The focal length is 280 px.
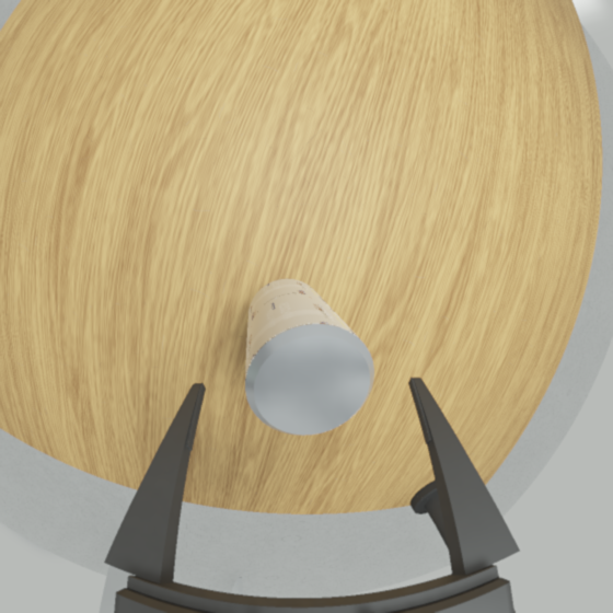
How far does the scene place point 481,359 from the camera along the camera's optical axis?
0.310 m

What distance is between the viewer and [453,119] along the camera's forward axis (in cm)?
21.8

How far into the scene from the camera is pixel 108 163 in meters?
0.176

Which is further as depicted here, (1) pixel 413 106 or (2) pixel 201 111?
(1) pixel 413 106

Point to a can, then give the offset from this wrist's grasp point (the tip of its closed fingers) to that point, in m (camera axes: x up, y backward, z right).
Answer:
(303, 361), offset (0.015, 0.012, -0.002)

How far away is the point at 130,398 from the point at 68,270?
14.5 cm

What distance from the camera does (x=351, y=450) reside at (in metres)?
0.308

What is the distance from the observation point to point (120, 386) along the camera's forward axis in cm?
23.3

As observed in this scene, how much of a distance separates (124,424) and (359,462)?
29.4 cm

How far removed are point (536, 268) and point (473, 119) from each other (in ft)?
0.723

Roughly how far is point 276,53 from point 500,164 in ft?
0.897

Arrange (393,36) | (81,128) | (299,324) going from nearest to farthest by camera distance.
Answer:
(299,324) < (81,128) < (393,36)

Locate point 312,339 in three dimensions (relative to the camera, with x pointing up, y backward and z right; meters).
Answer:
(-0.015, -0.121, 0.003)

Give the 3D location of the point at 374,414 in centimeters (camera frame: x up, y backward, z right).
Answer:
(-12.5, -29.7, 7.9)

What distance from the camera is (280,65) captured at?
179 mm

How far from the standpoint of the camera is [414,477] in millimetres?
357

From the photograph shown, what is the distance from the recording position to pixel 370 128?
210 millimetres

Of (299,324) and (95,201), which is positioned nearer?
(299,324)
